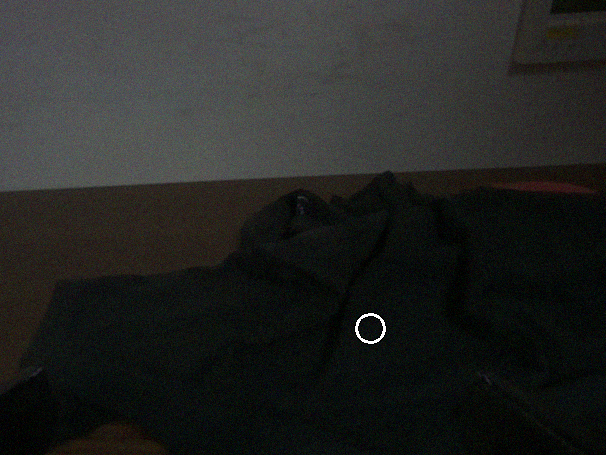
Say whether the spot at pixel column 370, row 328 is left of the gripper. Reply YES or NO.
NO
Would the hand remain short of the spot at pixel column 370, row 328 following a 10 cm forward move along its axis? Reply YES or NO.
YES
